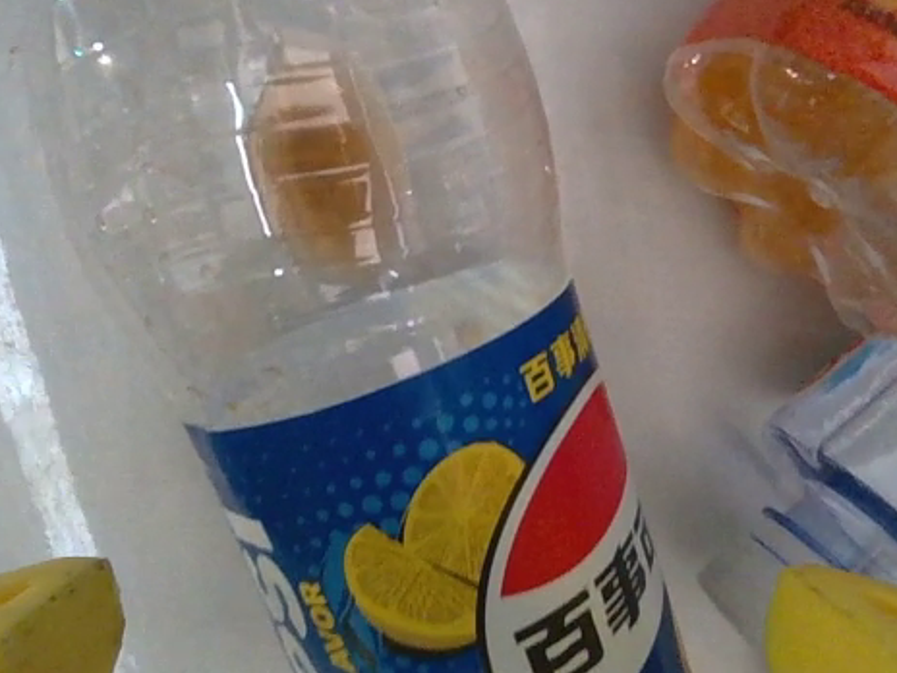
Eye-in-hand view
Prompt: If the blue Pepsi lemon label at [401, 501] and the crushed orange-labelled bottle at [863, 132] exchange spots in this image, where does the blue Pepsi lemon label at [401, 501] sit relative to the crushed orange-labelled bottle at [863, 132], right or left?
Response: right

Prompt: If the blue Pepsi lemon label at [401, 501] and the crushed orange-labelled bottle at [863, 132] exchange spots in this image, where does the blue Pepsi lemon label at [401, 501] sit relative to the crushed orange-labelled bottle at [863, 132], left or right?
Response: right

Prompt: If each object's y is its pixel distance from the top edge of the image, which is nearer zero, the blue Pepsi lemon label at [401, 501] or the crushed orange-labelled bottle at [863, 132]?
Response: the crushed orange-labelled bottle

